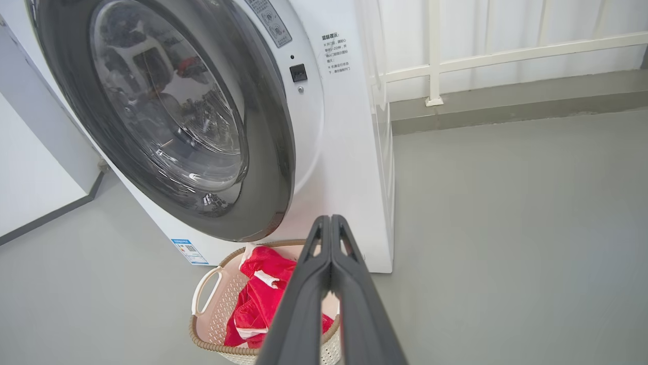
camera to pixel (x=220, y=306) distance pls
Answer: 20.4 in
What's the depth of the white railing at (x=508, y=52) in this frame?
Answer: 43.1 in
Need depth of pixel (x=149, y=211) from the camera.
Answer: 25.5 in
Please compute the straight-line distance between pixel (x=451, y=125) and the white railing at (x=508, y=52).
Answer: 14.9 in
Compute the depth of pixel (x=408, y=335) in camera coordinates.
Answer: 18.6 in
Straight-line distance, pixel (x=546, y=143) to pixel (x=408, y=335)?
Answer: 33.4 in
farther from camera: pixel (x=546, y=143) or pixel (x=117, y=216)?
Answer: pixel (x=117, y=216)
